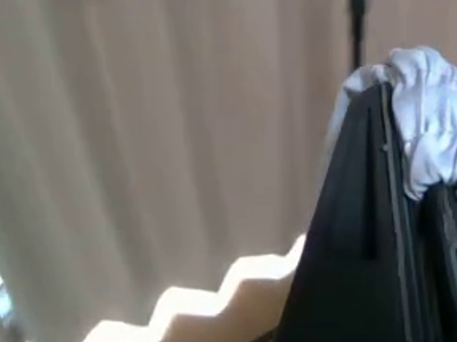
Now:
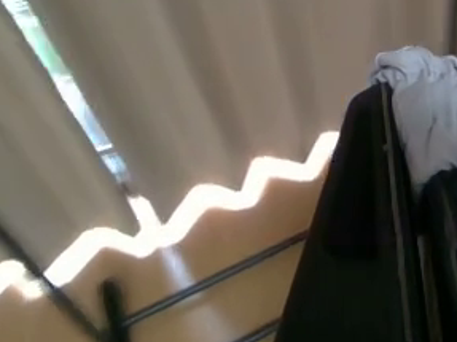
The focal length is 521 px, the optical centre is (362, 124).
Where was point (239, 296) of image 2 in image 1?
out of view
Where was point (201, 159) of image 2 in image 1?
[106, 293]
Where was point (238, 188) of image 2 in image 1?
[145, 323]
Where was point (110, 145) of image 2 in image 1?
[2, 286]
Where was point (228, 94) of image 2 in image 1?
[138, 224]
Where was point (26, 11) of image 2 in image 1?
out of view
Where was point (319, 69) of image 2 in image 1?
[230, 195]
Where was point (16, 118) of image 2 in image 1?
out of view
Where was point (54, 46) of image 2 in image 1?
out of view
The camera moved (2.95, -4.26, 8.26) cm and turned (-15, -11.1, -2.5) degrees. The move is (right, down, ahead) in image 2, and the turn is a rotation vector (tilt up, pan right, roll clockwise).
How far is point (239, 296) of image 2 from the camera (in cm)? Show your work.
In image 1: out of view, so can't triangulate
Depth ≈ 109.2 cm
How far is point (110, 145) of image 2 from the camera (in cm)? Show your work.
In image 1: (2, 286)
Lens distortion: small
Without the rotation = (2, 286) rotated by (15, 11.1, 2.5) degrees = (143, 124)
Shift in x = 143 − 110 = 33 px
Pixels from centre = 143 − 362 = -219 px
Depth = (focal length × move right − pixels from centre × move ahead) / shift = (521 × 2.95 − (-219) × 8.26) / 33 = (1536.95 − (-1808.94)) / 33 = 3345.89 / 33 = 101.4 cm
